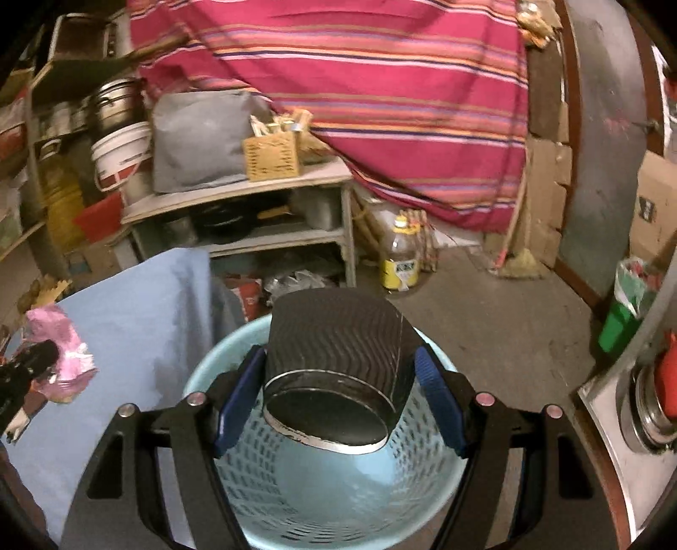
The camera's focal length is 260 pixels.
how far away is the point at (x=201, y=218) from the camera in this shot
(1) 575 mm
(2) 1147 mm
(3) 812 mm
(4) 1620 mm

3

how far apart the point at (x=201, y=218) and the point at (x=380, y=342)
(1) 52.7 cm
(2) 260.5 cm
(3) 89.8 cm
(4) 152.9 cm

3

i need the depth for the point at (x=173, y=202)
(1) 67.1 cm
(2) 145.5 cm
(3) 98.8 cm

1

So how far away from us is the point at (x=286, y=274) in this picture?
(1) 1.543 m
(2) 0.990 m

2

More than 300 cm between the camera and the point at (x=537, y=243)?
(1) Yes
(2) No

2

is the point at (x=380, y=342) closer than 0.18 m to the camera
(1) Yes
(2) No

1

